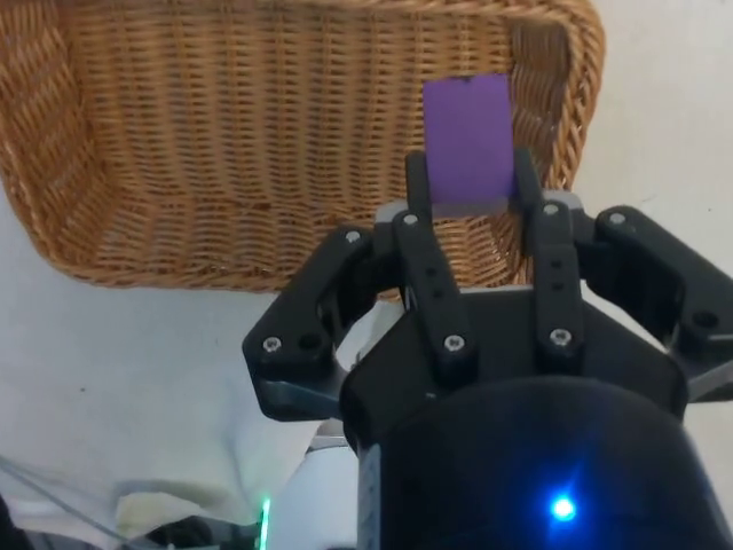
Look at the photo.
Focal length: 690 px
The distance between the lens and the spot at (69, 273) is 0.412 m.
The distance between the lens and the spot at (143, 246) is 0.425 m.
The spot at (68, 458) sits 0.635 m from the camera.
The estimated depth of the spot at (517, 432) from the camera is 0.109 m.
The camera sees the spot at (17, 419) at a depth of 0.602 m.
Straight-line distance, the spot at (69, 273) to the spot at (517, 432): 0.364 m.
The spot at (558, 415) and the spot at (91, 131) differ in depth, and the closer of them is the spot at (558, 415).
